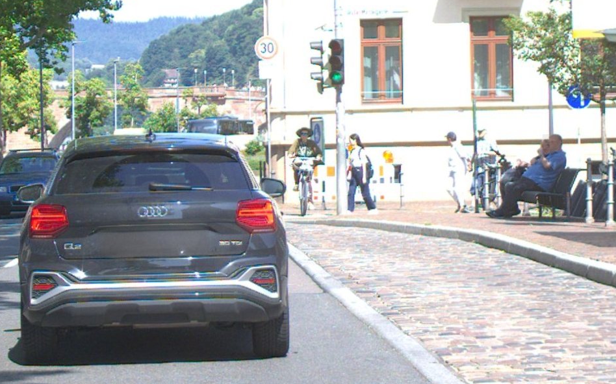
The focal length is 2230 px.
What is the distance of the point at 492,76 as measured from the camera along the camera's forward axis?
55.0m

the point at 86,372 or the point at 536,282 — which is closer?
the point at 86,372

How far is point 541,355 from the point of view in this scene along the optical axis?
566 inches

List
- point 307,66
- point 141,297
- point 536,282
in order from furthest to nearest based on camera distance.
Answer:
point 307,66
point 536,282
point 141,297

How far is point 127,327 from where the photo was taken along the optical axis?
13695 millimetres

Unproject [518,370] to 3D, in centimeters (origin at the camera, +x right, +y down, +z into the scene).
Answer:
(126, 107, 1345)

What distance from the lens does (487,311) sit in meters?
17.9

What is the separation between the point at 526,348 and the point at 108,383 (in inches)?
117

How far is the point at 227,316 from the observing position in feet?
45.0

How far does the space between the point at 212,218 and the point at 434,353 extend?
1786 millimetres

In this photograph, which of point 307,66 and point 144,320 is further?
point 307,66

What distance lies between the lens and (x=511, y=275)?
870 inches

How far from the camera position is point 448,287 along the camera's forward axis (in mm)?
20259

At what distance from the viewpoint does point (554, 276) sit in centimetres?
2165

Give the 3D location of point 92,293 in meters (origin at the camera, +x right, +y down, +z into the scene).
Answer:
(-1.33, 0.62, 13.70)

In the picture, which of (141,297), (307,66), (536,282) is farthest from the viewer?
(307,66)

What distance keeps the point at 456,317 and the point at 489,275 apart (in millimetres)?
4862

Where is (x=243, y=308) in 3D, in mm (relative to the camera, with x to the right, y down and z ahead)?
(-399, 711, 13712)

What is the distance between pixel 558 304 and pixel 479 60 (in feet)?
121

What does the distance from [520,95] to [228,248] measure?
4165 cm

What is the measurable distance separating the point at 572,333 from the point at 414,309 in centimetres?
269

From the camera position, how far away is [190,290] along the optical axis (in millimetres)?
13705

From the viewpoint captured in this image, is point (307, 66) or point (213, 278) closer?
point (213, 278)
